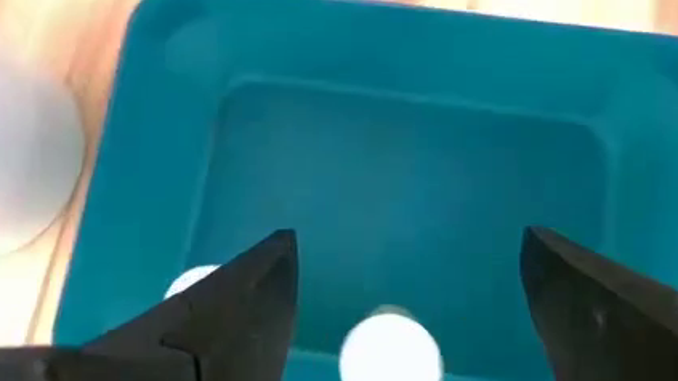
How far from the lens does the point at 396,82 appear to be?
0.206 meters

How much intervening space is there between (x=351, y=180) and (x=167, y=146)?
0.240 ft

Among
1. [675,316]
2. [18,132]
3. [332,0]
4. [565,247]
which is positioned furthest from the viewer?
[18,132]

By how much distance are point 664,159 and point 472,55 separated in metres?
0.075

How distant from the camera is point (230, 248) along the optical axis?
218 mm

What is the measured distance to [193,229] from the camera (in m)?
0.218

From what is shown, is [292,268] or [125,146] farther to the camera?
[125,146]

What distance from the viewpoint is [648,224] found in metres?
0.182

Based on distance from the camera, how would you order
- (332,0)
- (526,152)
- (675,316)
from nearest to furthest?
(675,316)
(332,0)
(526,152)

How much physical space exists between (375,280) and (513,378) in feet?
0.213

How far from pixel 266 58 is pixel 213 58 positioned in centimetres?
2.0

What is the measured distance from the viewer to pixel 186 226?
21.5 centimetres

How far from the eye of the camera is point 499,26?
0.155 metres

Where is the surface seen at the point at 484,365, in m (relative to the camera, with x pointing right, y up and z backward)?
(0.057, -0.068, -0.203)

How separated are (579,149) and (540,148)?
0.016 meters

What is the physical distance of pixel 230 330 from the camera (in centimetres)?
7.1

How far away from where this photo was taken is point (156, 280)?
7.58 inches

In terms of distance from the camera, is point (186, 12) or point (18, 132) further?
point (18, 132)

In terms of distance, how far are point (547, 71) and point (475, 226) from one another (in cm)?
6.8

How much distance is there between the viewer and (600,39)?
15.0 centimetres

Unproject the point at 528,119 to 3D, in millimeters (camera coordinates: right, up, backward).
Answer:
(79, 30, -211)

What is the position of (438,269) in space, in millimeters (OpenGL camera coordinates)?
(40, -32, -209)

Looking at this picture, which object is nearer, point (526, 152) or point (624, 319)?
point (624, 319)
